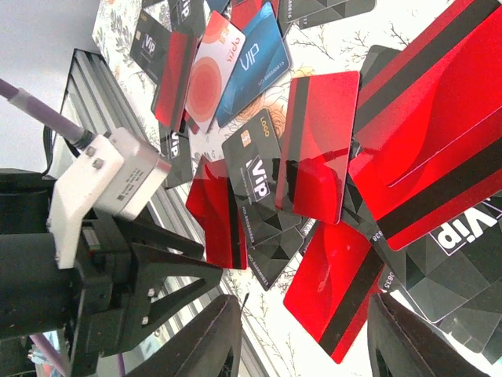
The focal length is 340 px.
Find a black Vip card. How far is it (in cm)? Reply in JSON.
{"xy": [250, 147], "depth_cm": 24.6}
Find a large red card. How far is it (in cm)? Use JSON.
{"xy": [433, 111], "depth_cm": 15.8}
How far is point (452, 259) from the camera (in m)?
0.15
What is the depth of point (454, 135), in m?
0.15
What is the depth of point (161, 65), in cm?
33.5
